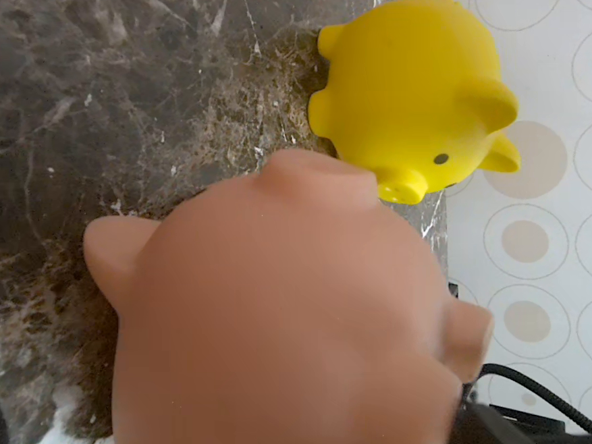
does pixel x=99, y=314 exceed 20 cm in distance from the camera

no

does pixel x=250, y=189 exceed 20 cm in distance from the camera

no

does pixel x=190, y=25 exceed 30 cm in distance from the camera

no

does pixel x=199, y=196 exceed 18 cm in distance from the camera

no

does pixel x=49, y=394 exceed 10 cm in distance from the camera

yes

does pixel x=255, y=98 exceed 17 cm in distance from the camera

yes

